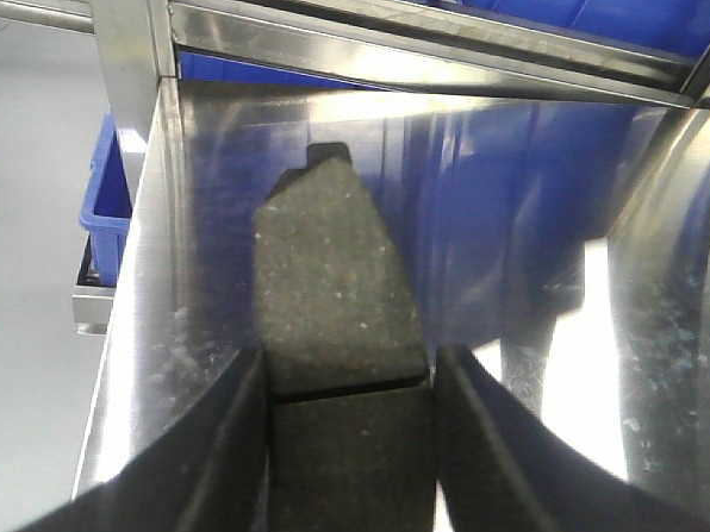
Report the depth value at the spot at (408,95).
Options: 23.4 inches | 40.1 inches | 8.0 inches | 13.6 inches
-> 23.4 inches
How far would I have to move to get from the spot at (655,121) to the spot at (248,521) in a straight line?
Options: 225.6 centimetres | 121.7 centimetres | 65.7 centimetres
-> 65.7 centimetres
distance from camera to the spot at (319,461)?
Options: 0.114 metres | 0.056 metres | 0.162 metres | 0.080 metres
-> 0.114 metres
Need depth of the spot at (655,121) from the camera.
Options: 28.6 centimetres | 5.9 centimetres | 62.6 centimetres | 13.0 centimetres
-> 62.6 centimetres
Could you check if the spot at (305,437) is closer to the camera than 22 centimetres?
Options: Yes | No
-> Yes
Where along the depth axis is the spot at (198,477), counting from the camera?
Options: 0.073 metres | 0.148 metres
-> 0.073 metres
